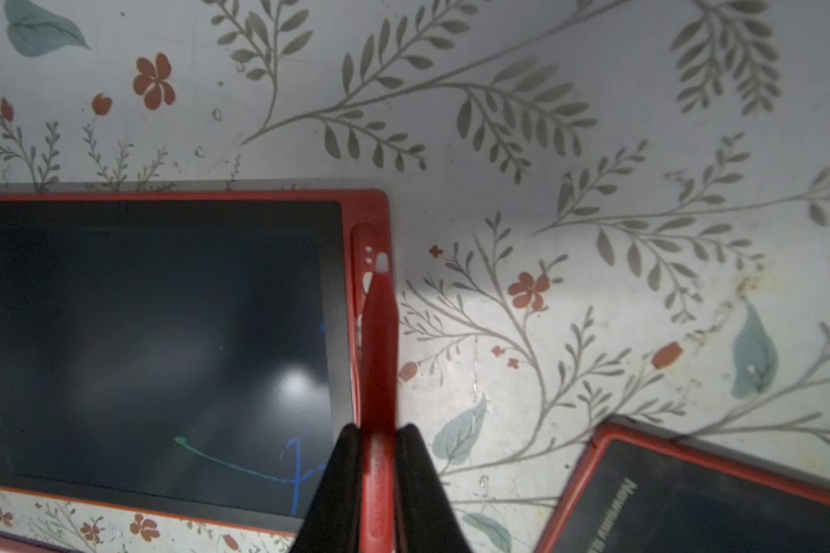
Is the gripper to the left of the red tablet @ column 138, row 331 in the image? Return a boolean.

False

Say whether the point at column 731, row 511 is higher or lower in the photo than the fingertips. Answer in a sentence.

In the photo, the point at column 731, row 511 appears lower than the fingertips.

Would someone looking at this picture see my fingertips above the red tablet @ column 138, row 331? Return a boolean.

False.

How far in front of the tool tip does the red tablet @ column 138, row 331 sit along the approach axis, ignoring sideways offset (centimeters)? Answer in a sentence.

Along the gripper's pointing direction, the red tablet @ column 138, row 331 lies ahead of the fingertips by 5.1 centimeters.

